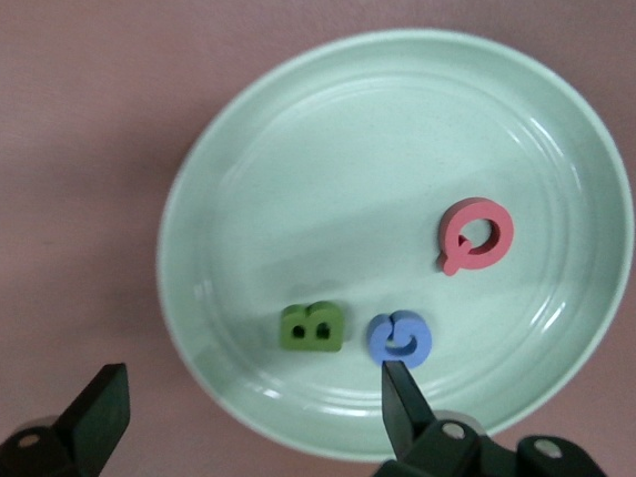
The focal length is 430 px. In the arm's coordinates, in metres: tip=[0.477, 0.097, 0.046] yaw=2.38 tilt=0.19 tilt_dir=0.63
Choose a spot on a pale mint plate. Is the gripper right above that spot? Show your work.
Pale mint plate: pixel (259, 222)
Where the gripper would land: (263, 303)
Gap right in the picture ≈ -0.002 m
Gap up in the picture ≈ 0.042 m
Picture right, in the arm's axes = (cos(yaw), sin(yaw)) = (cos(2.38), sin(2.38)) = (-0.724, 0.690)
Picture up, in the arm's axes = (-sin(yaw), cos(yaw)) = (-0.690, -0.724)
Move = gap right × picture right + gap up × picture up = -0.002 × (-0.724, 0.690) + 0.042 × (-0.690, -0.724) = (-0.028, -0.032) m
New position = tip + move = (0.477, 0.097) + (-0.028, -0.032) = (0.449, 0.065) m
Length of the move = √((-0.028)² + (-0.032)²) = 0.043 m
Lined up (within 0.02 m)? 0.043 ≥ 0.02, so no
